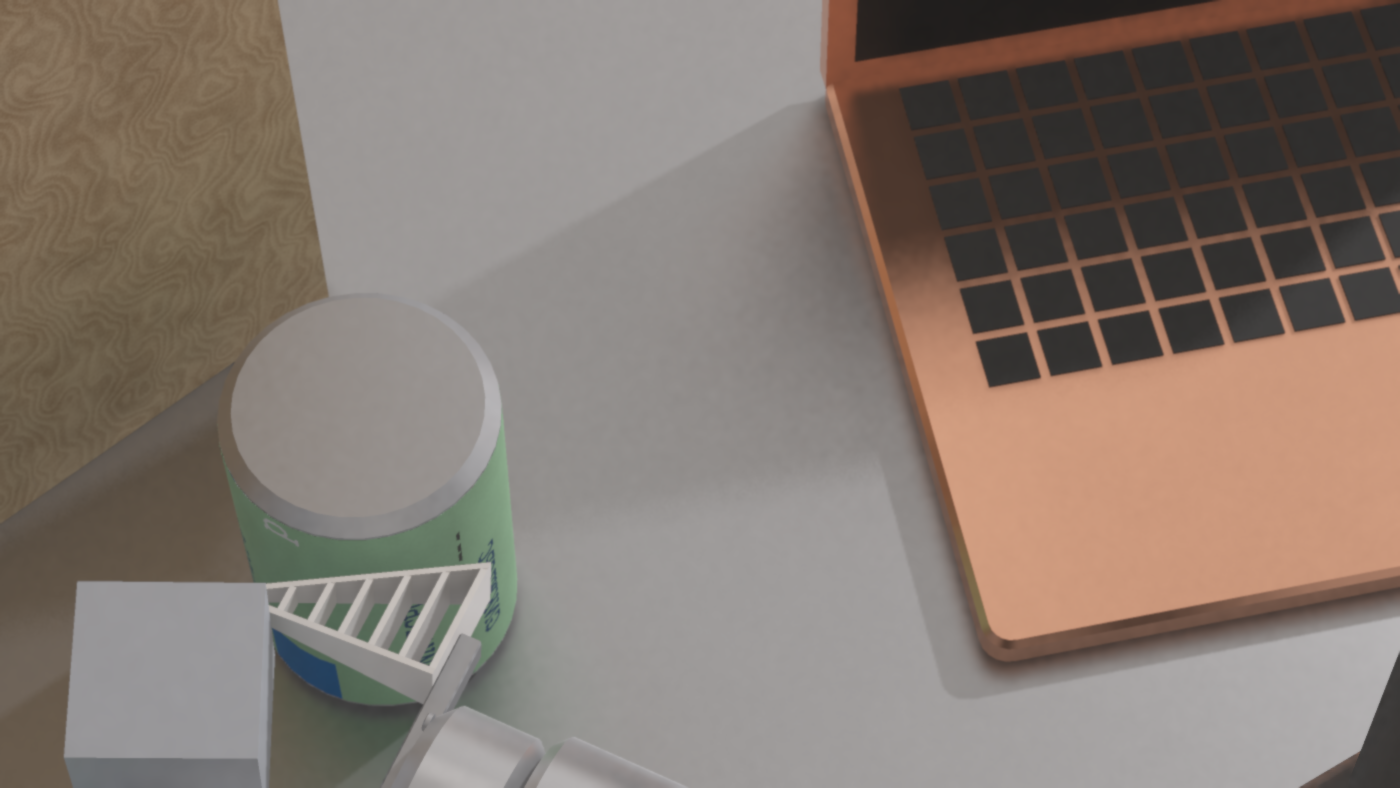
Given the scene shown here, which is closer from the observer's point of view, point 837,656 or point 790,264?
point 837,656

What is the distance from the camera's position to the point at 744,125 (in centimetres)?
99.7

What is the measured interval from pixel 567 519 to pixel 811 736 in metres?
0.099

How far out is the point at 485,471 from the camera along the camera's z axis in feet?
2.670

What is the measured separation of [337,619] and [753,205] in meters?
0.215

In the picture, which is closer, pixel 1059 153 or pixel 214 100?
pixel 214 100

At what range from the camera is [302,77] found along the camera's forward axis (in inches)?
39.55

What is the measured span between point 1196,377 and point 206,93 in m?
0.305

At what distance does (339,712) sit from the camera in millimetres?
893

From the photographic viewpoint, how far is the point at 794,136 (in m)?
0.995

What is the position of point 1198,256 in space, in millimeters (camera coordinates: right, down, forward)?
(152, -42, 959)

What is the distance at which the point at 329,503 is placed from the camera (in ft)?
2.632

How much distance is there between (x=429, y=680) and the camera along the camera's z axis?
2.526 ft

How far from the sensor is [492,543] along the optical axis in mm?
848

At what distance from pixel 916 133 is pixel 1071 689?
189mm

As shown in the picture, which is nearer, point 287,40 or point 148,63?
point 148,63

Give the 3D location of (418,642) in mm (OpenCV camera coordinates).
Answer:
(-70, 61, 778)
